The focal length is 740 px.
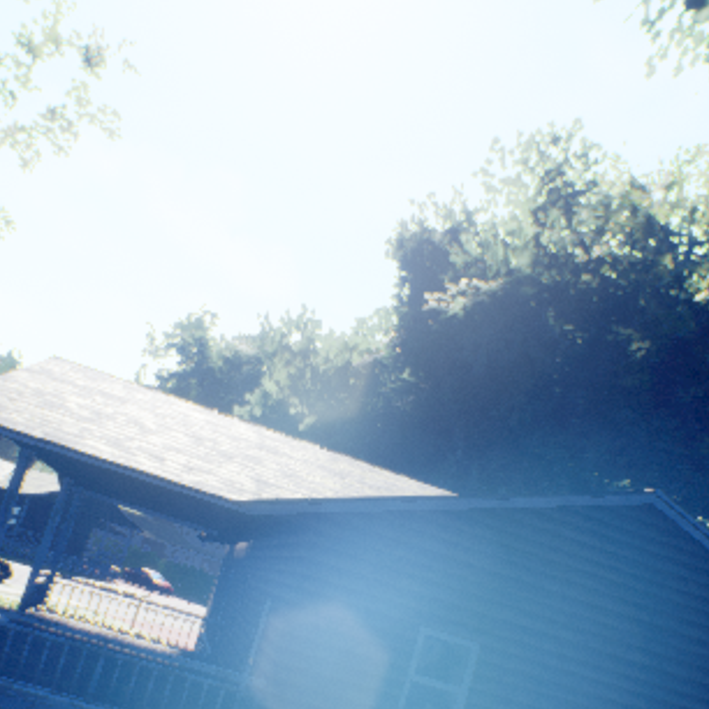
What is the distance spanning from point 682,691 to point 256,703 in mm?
7138

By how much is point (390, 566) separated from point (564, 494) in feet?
9.65

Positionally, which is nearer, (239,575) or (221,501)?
(221,501)

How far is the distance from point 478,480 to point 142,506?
43.5ft

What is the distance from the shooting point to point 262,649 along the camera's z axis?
11.6m

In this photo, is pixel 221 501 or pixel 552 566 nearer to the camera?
pixel 221 501

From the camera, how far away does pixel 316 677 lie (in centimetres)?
1047

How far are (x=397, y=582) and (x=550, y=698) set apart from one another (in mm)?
3163

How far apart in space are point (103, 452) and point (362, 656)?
4930 millimetres

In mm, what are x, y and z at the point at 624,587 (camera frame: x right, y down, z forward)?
(4482, 3961, 12027)

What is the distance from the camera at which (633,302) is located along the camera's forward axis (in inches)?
1044

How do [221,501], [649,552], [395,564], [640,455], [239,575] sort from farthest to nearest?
[640,455]
[239,575]
[649,552]
[395,564]
[221,501]

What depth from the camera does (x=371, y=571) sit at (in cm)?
1111

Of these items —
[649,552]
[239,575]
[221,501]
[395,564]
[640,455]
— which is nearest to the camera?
[221,501]

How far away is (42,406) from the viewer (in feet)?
37.9

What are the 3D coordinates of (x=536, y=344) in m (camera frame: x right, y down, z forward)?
(5.93, -0.03, 25.29)

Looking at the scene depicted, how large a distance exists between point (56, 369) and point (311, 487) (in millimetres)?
5849

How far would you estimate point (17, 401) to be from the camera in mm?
11292

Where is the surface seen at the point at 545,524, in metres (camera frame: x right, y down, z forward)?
(3.12, 2.89, 11.99)

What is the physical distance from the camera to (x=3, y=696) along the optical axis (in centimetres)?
950

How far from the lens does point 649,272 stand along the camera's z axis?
22.9 meters

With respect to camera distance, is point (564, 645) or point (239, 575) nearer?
point (564, 645)

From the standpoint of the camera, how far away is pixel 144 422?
12.9 meters
